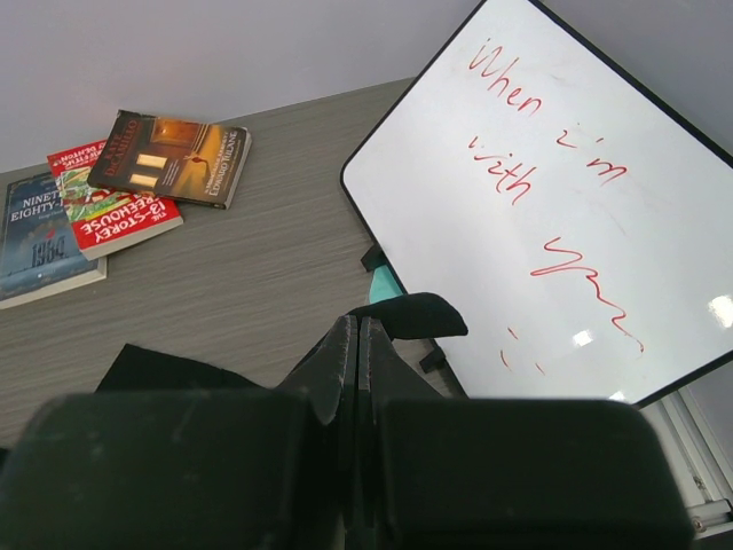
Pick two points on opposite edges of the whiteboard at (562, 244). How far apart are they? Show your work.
Actual size ≈ 41.2 cm
Opposite edges: (397, 104), (708, 369)
Size in pixels = √((708 − 397)² + (369 − 104)²) = 409 px
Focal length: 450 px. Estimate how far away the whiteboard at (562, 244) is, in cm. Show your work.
Depth = focal length × actual size / size in pixels = 450 × 41.2 / 409 = 45.3 cm
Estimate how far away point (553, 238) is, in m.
0.407
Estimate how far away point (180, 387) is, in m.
0.508
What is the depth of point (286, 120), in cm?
69.5
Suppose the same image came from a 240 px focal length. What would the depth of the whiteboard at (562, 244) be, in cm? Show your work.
Depth = focal length × actual size / size in pixels = 240 × 41.2 / 409 = 24.2 cm
